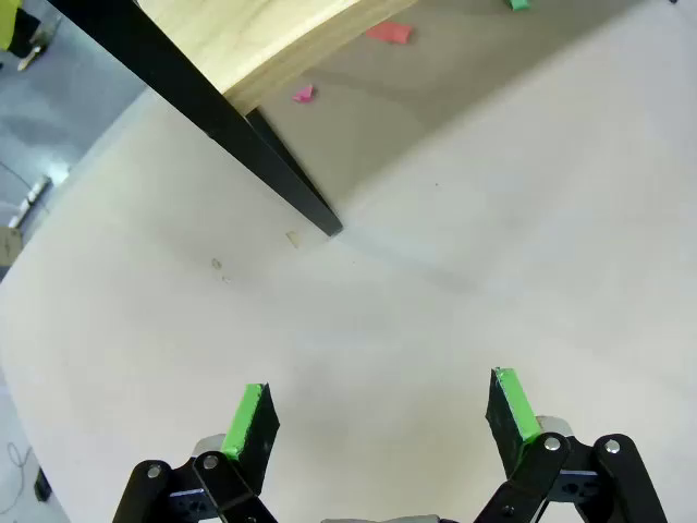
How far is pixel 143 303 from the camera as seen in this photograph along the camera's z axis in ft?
0.900

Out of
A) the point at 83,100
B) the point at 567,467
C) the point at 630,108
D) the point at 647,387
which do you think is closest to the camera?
the point at 567,467

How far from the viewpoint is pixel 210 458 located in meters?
0.094

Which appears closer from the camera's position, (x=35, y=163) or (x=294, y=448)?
(x=294, y=448)

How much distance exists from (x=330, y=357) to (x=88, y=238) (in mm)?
240

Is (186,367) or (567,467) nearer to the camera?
(567,467)

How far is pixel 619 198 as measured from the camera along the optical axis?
0.725 feet

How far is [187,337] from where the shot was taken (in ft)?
0.866

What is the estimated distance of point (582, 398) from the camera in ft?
0.695

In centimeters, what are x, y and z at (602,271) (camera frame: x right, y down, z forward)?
(15.9, 0.2, 21.9)

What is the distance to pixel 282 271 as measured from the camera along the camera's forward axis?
0.841ft

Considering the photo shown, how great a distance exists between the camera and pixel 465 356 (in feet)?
0.753

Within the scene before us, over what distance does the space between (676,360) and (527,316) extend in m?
0.121

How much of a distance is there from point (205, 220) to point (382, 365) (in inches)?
6.32

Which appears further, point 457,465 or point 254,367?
point 254,367

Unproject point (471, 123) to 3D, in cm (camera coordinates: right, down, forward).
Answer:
(7.8, -9.7, 24.6)

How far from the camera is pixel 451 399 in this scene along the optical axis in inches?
8.96

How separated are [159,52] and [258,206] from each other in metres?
0.198

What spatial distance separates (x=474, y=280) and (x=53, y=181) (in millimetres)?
2043

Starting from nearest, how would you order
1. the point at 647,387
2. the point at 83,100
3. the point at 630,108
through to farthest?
the point at 647,387 → the point at 630,108 → the point at 83,100

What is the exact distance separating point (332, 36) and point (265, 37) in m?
0.019

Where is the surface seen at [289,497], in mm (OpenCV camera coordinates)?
(-45, 156, 237)

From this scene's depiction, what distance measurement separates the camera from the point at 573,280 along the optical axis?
0.728 feet
